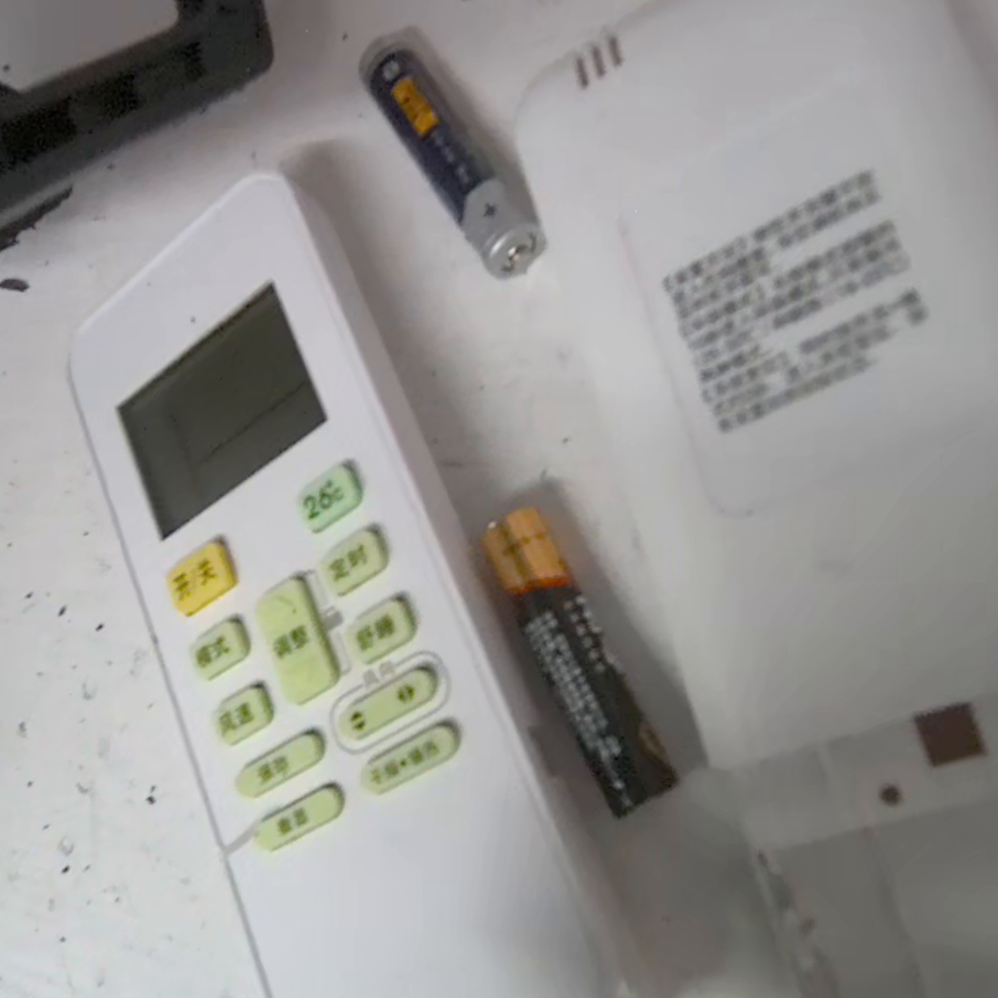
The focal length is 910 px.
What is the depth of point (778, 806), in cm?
11.0
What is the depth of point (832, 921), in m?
0.12
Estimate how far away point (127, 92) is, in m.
0.12
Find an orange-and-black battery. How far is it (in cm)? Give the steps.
Pixel: (624, 753)
Edge pixels: (502, 519), (647, 799)
Apparent size = sqrt((647 - 502)^2 + (799 - 519)^2) = 315 px
Real size ≈ 4.2 cm
Depth = focal length * real size / apparent size = 910 * 4.2 / 315 = 12.1 cm
